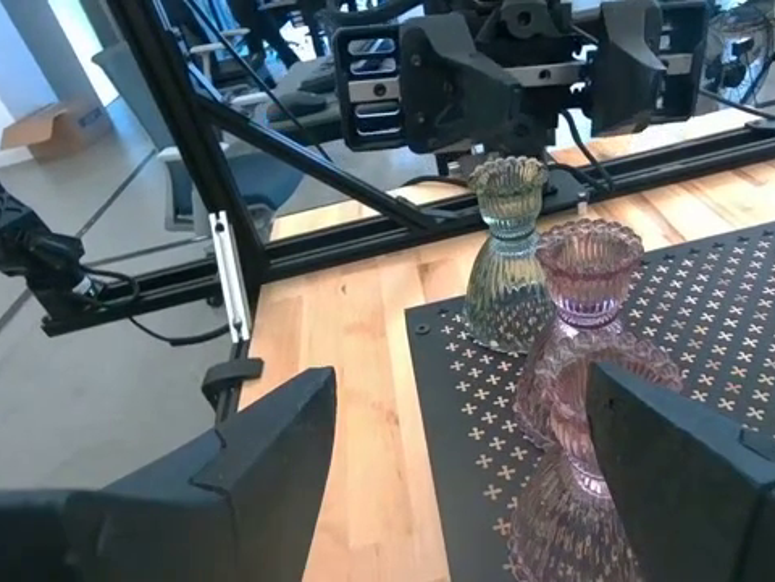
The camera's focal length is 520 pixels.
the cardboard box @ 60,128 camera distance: 15 ft.
